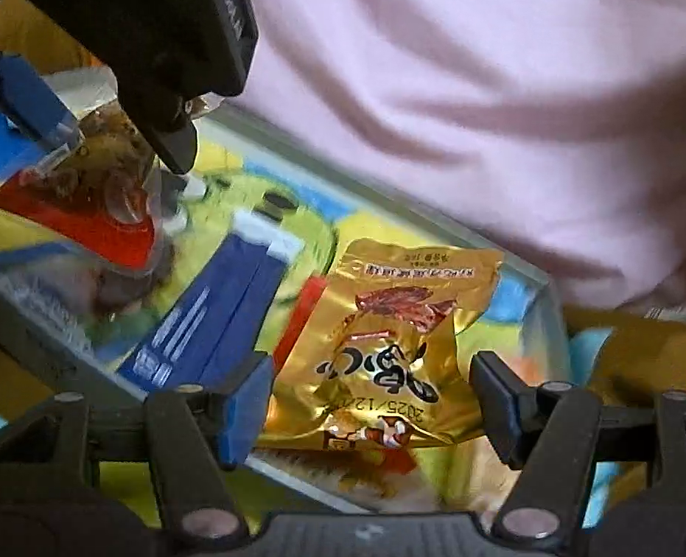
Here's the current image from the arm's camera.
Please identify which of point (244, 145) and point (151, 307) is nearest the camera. point (151, 307)
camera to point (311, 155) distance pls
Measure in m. 0.373
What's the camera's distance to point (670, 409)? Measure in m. 0.080
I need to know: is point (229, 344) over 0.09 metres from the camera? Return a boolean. true
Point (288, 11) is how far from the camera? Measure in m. 0.371
